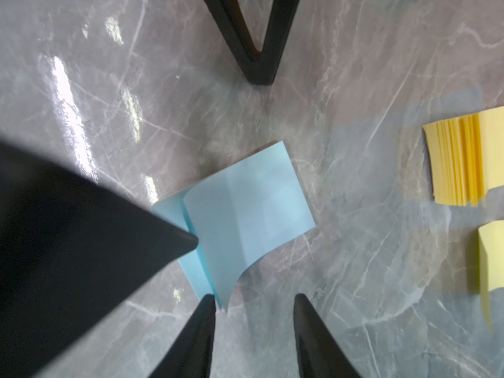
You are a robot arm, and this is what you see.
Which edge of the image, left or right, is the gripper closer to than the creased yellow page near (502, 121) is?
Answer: Left.
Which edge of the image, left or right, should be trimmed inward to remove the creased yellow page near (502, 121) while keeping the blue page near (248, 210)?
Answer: Right.
